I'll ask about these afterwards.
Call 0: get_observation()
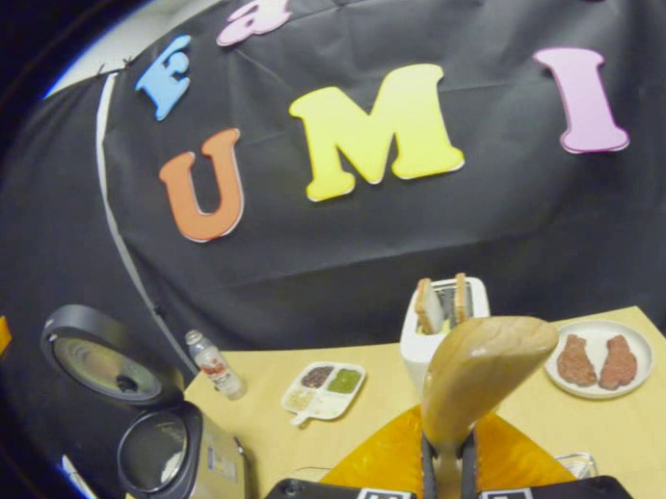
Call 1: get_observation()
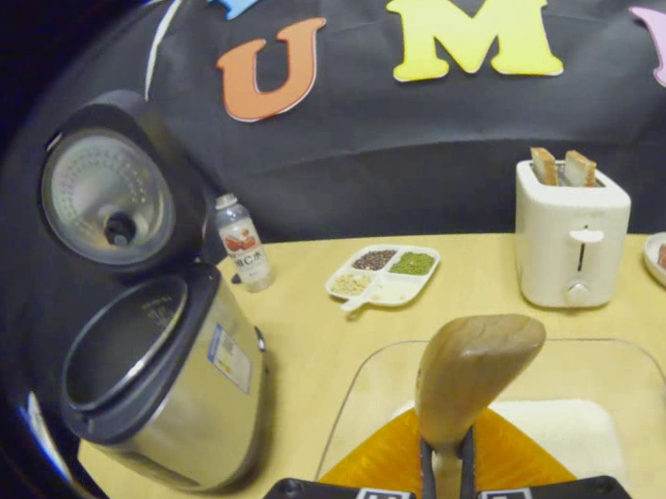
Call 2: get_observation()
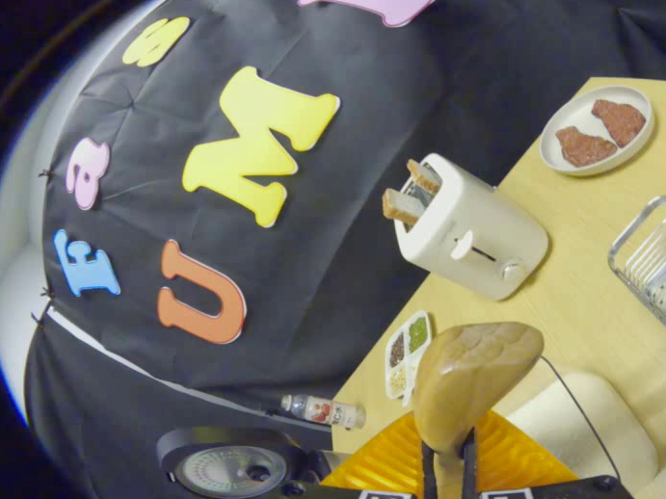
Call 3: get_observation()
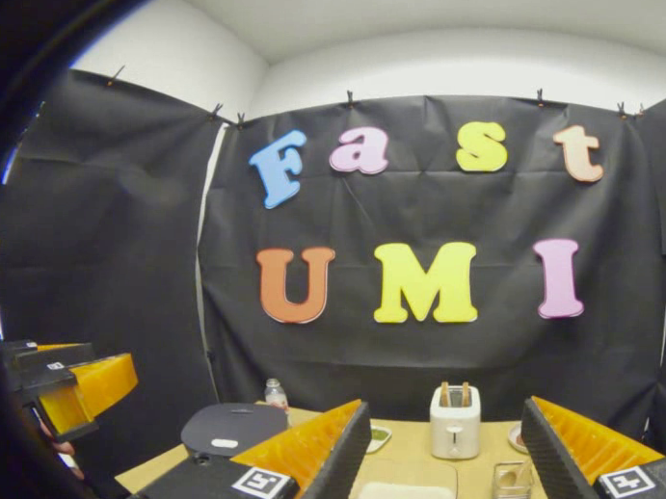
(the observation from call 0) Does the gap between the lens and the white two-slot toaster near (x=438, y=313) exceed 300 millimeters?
Yes
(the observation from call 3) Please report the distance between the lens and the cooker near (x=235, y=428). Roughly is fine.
Its depth is about 531 millimeters.
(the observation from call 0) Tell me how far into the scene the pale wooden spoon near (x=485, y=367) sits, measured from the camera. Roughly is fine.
Looks like 68 millimeters.
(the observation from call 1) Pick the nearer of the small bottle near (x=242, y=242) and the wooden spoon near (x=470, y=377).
The wooden spoon is nearer.
